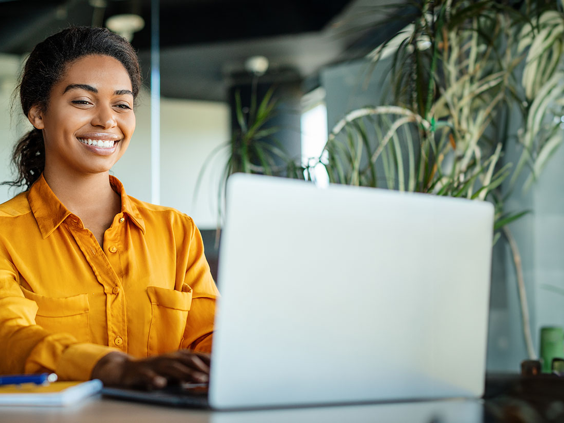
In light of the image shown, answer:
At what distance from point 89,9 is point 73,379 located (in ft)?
11.4

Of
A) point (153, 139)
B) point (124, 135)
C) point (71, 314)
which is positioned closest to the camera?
point (71, 314)

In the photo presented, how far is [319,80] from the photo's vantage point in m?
5.05

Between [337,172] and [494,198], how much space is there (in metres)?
0.78

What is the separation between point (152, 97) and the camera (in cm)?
407

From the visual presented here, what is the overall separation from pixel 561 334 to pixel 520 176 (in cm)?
109

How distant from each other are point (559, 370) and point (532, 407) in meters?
1.55

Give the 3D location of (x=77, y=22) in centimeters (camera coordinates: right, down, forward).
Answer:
(-127, -118, 387)

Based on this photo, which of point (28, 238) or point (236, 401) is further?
point (28, 238)

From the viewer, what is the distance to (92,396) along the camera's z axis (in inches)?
35.1

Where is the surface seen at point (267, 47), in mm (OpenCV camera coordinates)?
(-121, -1331, 5010)

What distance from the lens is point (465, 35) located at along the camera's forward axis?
8.88 feet

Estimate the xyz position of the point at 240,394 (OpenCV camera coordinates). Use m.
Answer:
(-0.05, 0.22, 0.75)

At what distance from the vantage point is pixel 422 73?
7.22 feet

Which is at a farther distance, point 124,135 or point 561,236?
point 561,236

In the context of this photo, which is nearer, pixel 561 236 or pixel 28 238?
pixel 28 238

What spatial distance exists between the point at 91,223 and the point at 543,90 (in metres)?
1.91

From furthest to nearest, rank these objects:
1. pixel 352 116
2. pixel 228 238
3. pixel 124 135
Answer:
pixel 352 116
pixel 124 135
pixel 228 238

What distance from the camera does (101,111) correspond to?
5.67ft

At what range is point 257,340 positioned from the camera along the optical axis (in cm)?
75

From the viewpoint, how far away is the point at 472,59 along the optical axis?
2645 mm

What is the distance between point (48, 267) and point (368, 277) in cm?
100

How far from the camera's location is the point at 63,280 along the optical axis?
153cm
